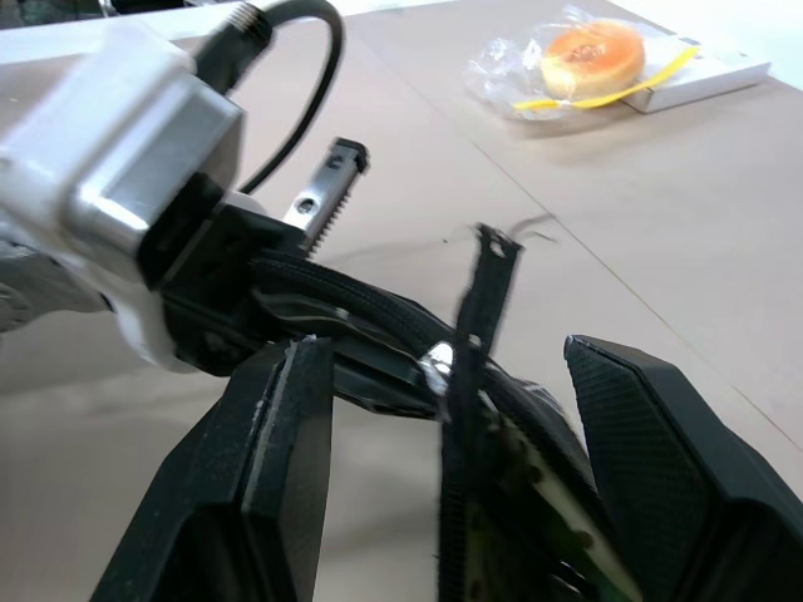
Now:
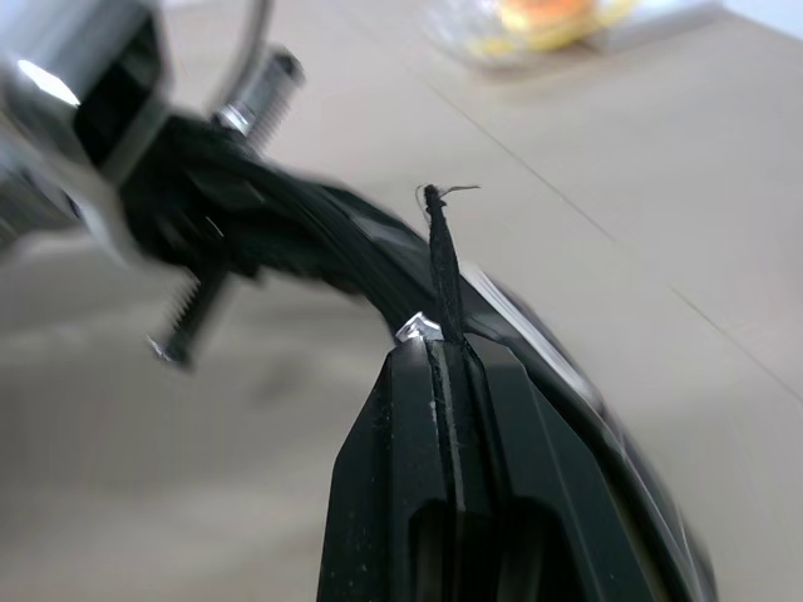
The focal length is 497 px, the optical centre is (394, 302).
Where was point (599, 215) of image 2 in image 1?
[646, 293]
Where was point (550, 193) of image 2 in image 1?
[593, 265]
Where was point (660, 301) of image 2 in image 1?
[717, 399]
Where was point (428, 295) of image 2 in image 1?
moved
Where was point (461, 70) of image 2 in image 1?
[498, 123]
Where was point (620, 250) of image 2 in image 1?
[670, 335]
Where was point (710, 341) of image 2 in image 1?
[775, 451]
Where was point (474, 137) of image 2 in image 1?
[513, 197]
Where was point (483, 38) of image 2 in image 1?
[523, 91]
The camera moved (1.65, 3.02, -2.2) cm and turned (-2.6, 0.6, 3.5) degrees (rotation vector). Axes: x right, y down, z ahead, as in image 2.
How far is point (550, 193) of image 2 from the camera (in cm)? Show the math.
Match in image 1: (593, 265)
Lens distortion: small
Without the rotation = (593, 265) rotated by (2.6, -0.6, -3.5) degrees = (585, 230)
Parallax in y = 230 - 193 = 37 px
Pixels from centre = 230 - 302 = -72 px
Depth = (focal length × move down - pixels from centre × move ahead) / parallax = (497 × 3.02 - (-72) × (-2.2)) / 37 = (1500.94 - 158.4) / 37 = 1342.54 / 37 = 36.3 cm
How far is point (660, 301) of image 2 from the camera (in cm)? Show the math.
Match in image 1: (717, 399)
Lens distortion: small
Without the rotation = (717, 399) rotated by (2.6, -0.6, -3.5) degrees = (712, 356)
Parallax in y = 356 - 301 = 55 px
Pixels from centre = 356 - 302 = 54 px
Depth = (focal length × move down - pixels from centre × move ahead) / parallax = (497 × 3.02 - 54 × (-2.2)) / 55 = (1500.94 - (-118.8)) / 55 = 1619.74 / 55 = 29.4 cm
